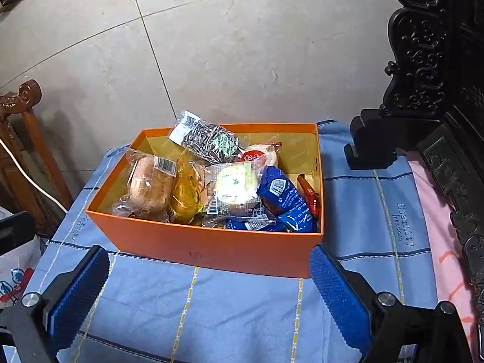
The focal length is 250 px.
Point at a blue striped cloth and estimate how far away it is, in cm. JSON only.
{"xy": [242, 318], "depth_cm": 28.3}
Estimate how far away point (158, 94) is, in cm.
53.6
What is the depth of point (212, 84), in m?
0.493
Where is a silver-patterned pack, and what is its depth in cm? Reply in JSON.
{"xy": [206, 137], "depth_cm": 40.9}
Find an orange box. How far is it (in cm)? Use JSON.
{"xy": [208, 253], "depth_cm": 31.6}
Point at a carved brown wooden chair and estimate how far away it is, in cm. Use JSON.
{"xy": [4, 126], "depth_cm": 54.4}
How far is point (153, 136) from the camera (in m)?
0.497
